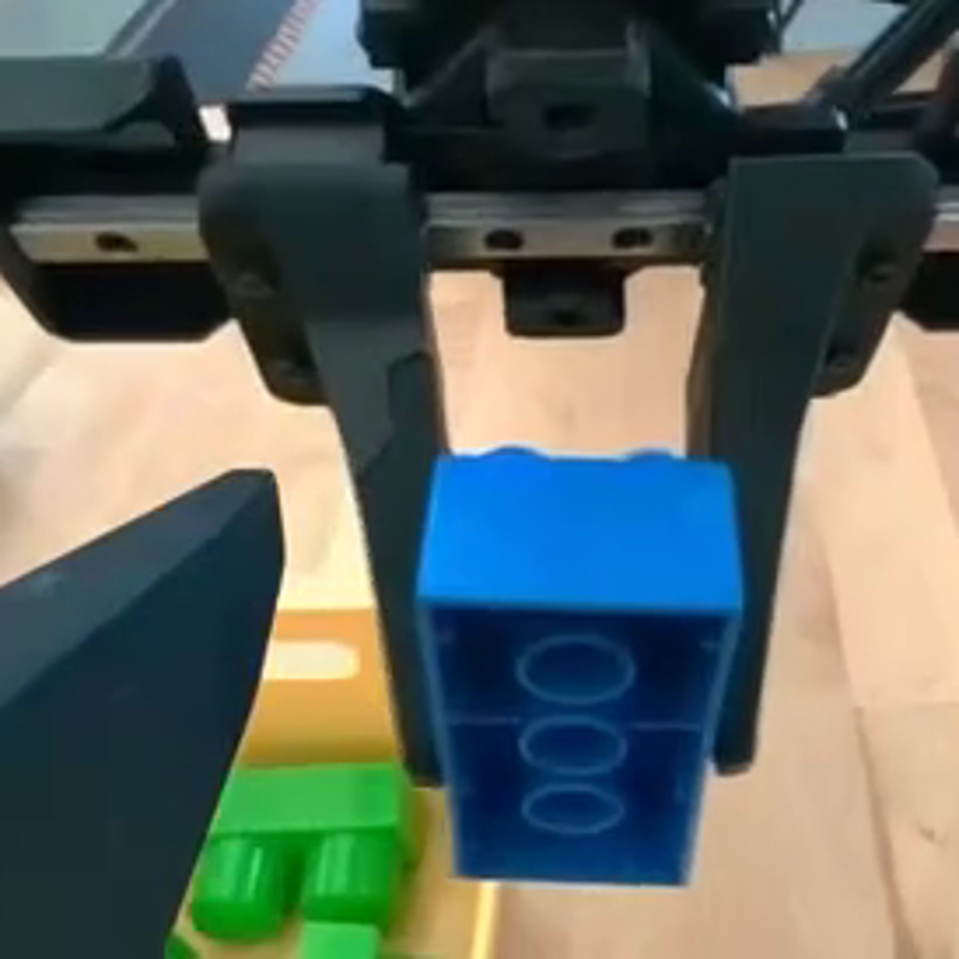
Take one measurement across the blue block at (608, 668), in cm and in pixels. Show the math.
Actual size ≈ 3.1 cm
Edges: (425, 660), (725, 674)
Apparent size = sqrt((725 - 425)^2 + (674 - 660)^2) = 300 px
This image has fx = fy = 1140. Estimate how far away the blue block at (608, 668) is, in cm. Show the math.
Distance from the camera = focal length * actual size / apparent size = 1140 * 3.1 / 300 = 11.8 cm
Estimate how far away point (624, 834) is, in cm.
13.7
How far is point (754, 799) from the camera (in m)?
0.34
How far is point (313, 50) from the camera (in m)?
2.95
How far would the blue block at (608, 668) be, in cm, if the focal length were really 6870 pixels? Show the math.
Distance from the camera = focal length * actual size / apparent size = 6870 * 3.1 / 300 = 71.0 cm
